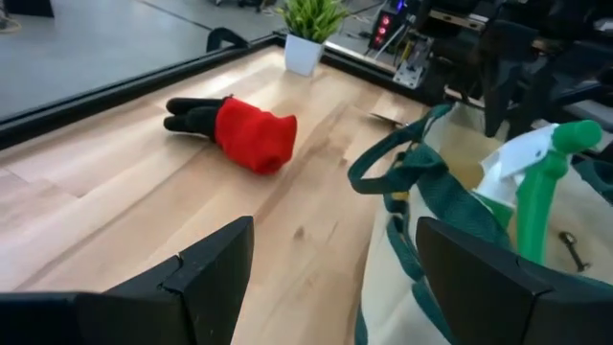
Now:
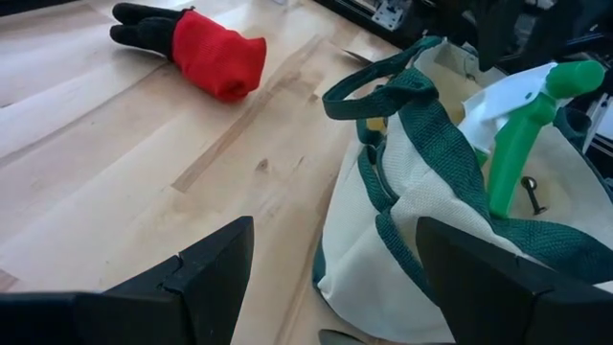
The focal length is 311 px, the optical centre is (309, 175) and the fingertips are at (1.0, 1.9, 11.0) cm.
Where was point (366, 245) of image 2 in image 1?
[406, 314]
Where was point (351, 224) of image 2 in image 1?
[388, 293]
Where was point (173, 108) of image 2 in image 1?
[217, 185]
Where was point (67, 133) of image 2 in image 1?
[127, 216]
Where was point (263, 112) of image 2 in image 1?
[297, 181]
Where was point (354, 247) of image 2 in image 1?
[395, 316]
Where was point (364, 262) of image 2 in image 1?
[406, 330]
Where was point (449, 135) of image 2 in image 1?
[466, 202]
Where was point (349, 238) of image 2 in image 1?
[388, 306]
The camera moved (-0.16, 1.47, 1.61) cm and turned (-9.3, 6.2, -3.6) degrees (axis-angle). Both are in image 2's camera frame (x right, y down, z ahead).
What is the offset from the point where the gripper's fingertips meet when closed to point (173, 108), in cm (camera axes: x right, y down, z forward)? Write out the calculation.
Same point in image 1: (217, 185)
Lens distortion: small
Corrected for the turn = (217, 185) rotated by (9.3, -6.2, 3.6) degrees = (179, 126)
Parallax in y = 126 - 108 = 18 px
Pixels from centre = 126 - 175 = -49 px
Depth = (focal length · move down - pixels from centre · move ahead) / parallax = (311 · 1.47 - (-49) · 1.61) / 18 = (457.17 - (-78.89)) / 18 = 536.06 / 18 = 29.8 cm
Right of the camera = (x - centre x) · depth / focal length = (173 - 309) · 29.8 / 311 = -13.0 cm
Down from the camera = (y - centre y) · depth / focal length = (108 - 175) · 29.8 / 311 = -6.4 cm
From the fingertips = (right, down, depth) - fingertips = (-13.0, -6.4, 29.8) - (1.0, 1.9, 11.0) = (-14.0, -8.3, 18.8) cm
If I closed now, would that point be between the fingertips? no
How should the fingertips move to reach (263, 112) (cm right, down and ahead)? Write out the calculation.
Same point in image 1: (297, 181)
Lens distortion: small
Corrected for the turn = (297, 181) rotated by (9.3, -6.2, 3.6) degrees = (264, 128)
Parallax in y = 128 - 112 = 16 px
Pixels from centre = 128 - 175 = -47 px
Depth = (focal length · move down - pixels from centre · move ahead) / parallax = (311 · 1.47 - (-47) · 1.61) / 16 = (457.17 - (-75.67)) / 16 = 532.84 / 16 = 33.3 cm
Right of the camera = (x - centre x) · depth / focal length = (263 - 309) · 33.3 / 311 = -4.9 cm
Down from the camera = (y - centre y) · depth / focal length = (112 - 175) · 33.3 / 311 = -6.7 cm
From the fingertips = (right, down, depth) - fingertips = (-4.9, -6.7, 33.3) - (1.0, 1.9, 11.0) = (-5.9, -8.6, 22.3) cm
If I closed now, would that point be between the fingertips? no
